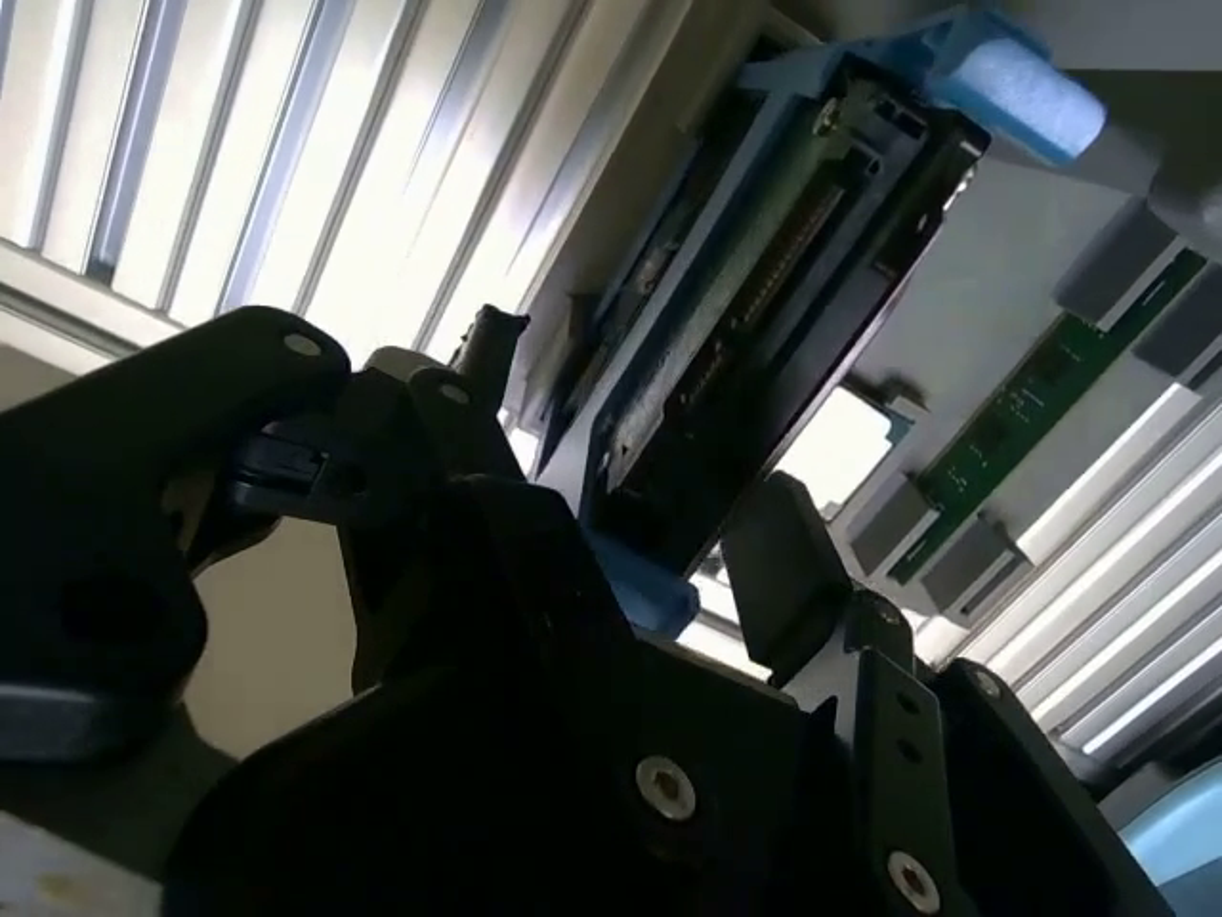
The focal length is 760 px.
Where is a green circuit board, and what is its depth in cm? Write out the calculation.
Location: (1058, 371)
Opposite edges: (1008, 381), (1054, 424)
Size in the image = √((1054 − 1008)² + (424 − 381)²) = 63 px
Physical size ≈ 2.1 cm
Distance = focal length × physical size ÷ size in the image = 760 × 2.1 ÷ 63 = 25.3 cm
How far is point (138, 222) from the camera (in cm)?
24.4
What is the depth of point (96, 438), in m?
0.073
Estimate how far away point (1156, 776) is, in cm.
33.3
